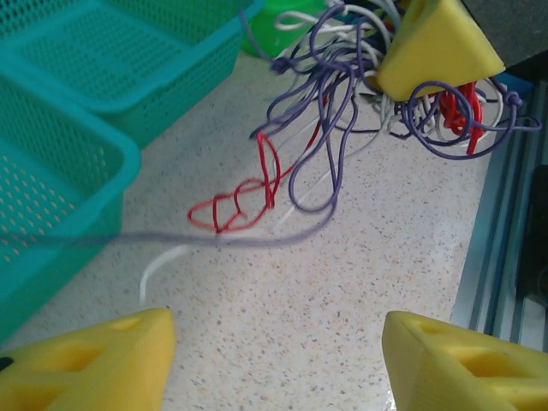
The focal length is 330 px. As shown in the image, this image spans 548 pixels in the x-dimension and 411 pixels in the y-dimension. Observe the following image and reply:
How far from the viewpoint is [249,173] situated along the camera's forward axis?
39.0cm

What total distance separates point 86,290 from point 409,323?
305 mm

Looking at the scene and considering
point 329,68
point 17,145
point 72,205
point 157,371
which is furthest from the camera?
point 17,145

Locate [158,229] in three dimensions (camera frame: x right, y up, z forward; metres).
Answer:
(-0.118, -0.025, 0.341)

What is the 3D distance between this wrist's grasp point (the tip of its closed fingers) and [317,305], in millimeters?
233

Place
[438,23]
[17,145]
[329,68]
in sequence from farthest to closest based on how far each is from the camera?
1. [17,145]
2. [329,68]
3. [438,23]

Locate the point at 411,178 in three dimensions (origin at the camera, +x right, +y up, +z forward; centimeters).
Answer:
(16.9, 3.3, 40.9)

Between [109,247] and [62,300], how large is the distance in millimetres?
60

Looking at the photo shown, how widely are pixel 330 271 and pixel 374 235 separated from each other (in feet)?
0.22

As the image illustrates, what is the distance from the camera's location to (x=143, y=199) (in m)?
0.36

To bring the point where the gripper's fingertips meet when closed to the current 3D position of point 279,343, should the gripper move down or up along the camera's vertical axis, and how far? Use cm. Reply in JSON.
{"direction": "down", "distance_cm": 8.8}

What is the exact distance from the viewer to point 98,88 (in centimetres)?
43.8

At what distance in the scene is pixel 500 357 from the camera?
2.65 inches

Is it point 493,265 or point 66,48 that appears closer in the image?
point 493,265

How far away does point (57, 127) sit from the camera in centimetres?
29.6

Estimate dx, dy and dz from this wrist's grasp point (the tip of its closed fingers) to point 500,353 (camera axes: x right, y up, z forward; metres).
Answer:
(0.045, 0.004, -0.025)

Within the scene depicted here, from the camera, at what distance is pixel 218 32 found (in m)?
0.35

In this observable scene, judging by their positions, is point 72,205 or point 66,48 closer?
point 72,205

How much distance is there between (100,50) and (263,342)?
463 millimetres

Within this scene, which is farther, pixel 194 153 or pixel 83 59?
pixel 83 59

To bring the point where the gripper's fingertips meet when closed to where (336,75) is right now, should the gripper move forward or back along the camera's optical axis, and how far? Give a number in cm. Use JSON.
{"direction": "forward", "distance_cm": 5.3}

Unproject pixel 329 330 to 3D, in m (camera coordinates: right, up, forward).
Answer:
(0.050, -0.115, 0.303)

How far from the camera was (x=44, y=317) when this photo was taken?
0.939 feet

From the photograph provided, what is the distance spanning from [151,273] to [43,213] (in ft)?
0.43

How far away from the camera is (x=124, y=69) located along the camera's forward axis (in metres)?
0.46

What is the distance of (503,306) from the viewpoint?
333 mm

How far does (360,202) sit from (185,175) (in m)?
0.20
